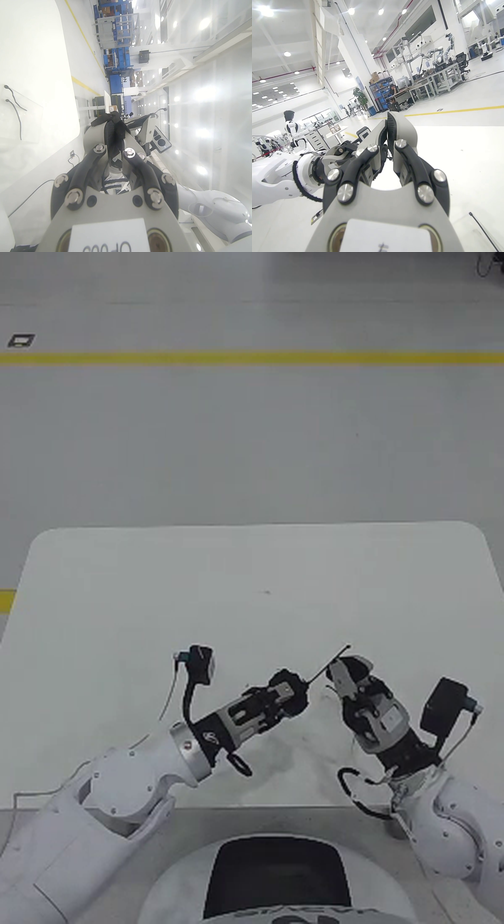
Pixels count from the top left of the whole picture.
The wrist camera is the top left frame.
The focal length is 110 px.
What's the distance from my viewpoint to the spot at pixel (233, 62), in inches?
The depth is 140.6 inches.
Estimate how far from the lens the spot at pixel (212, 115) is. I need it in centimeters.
414.4 centimeters from the camera.
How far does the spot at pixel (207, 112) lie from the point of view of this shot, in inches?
Roughly 169.2 inches from the viewpoint.
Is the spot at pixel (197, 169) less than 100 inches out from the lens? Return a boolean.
false
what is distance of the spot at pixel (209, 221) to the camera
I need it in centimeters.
Depth: 40.3 centimeters.
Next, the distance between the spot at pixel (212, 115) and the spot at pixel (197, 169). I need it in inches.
It comes to 86.8 inches.
